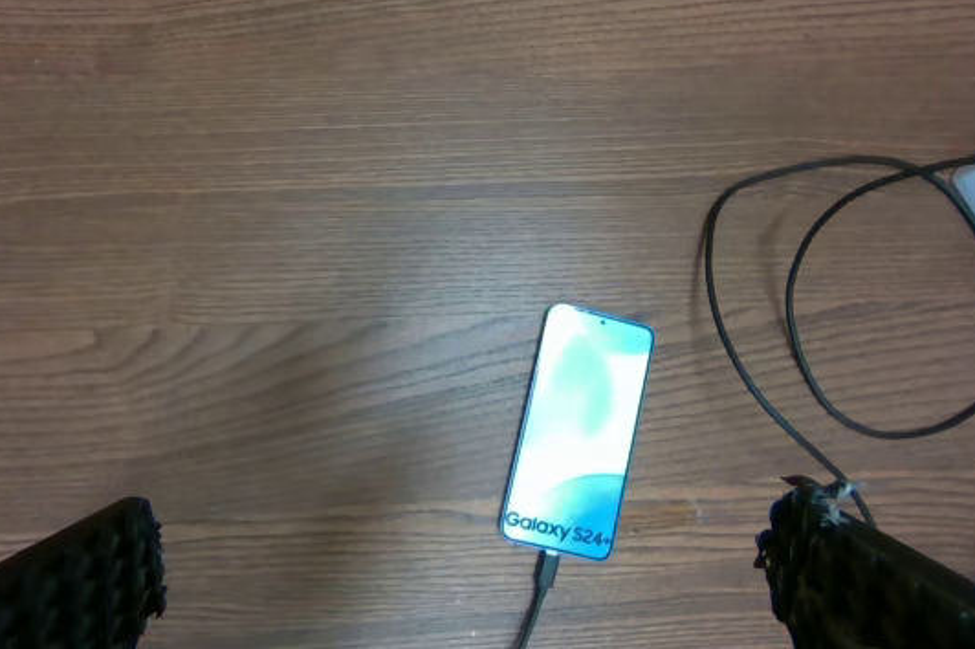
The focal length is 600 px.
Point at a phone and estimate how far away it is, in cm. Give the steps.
Location: (581, 417)
Endpoints: (552, 550), (604, 313)
Span in pixels = √((604 - 552)² + (550 - 313)²) = 243 px
Physical span ≈ 15.8 cm
Distance from the camera = focal length · physical span / span in pixels = 600 · 15.8 / 243 = 39.0 cm
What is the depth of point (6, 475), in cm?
36.4
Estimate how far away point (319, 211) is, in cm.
40.1
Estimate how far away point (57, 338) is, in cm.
37.6
